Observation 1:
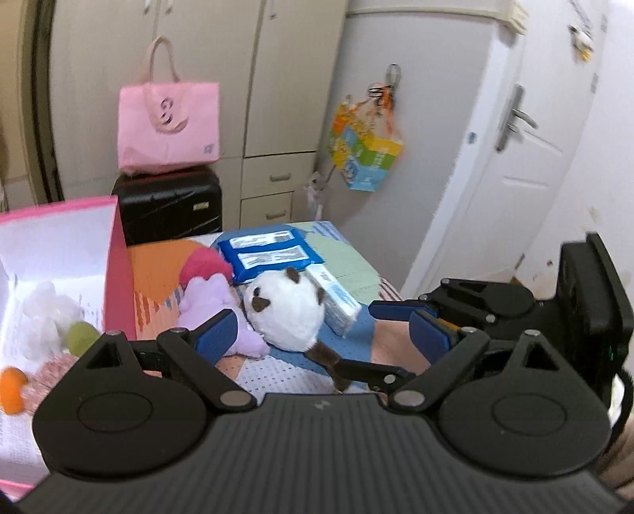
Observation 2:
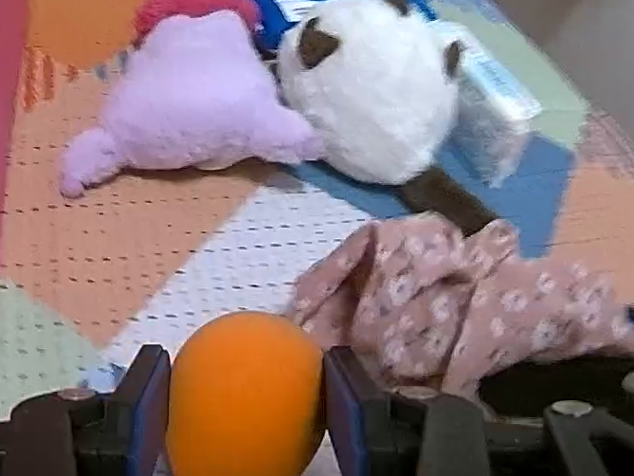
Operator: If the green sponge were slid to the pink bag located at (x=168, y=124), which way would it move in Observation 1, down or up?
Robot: up
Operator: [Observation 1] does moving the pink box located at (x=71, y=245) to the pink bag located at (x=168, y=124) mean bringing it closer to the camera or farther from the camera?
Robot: farther
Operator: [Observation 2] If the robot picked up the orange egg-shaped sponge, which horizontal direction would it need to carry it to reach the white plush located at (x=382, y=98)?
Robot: right
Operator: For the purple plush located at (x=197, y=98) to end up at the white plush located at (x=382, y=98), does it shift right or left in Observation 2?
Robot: right
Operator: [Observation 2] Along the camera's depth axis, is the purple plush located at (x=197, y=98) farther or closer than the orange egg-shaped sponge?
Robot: farther
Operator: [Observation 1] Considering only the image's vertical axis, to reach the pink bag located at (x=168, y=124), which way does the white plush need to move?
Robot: up
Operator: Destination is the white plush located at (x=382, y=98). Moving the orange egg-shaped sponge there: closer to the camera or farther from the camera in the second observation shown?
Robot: farther
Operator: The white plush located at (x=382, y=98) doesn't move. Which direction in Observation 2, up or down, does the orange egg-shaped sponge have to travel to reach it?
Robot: up
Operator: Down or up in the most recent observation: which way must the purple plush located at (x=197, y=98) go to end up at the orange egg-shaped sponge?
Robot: down
